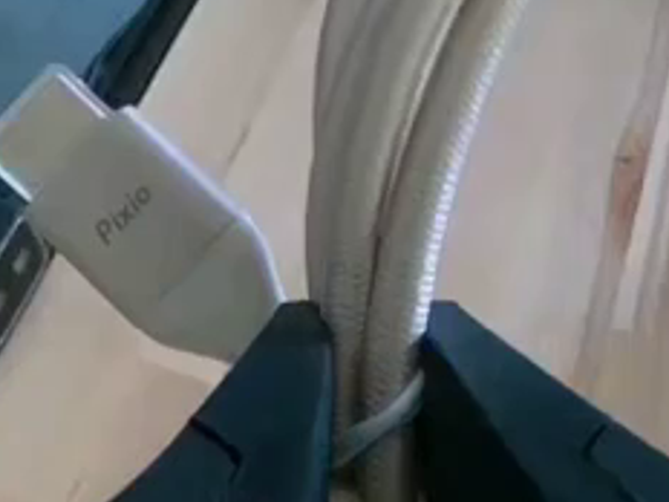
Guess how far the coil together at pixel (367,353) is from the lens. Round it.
10 centimeters.
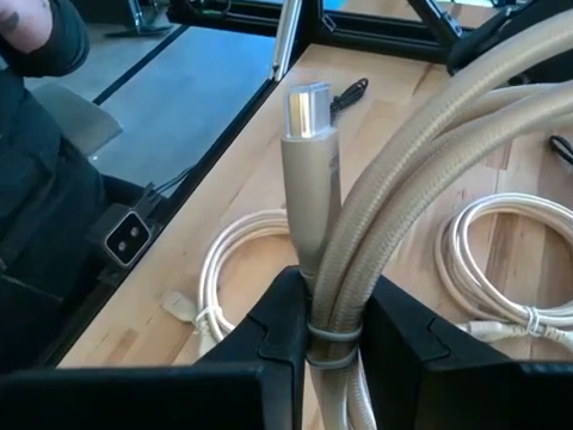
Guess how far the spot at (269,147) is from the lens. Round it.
48 centimeters.
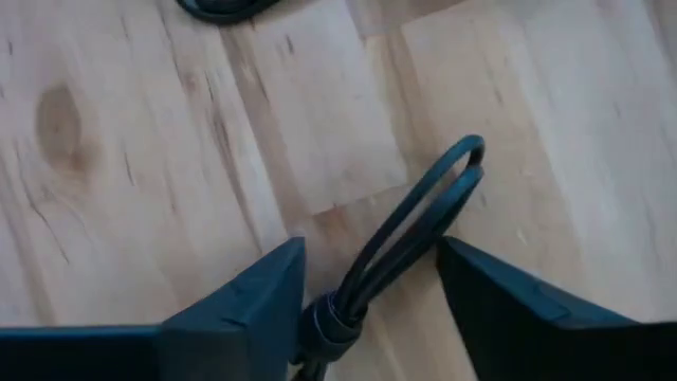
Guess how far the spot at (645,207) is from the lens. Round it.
11 centimeters.
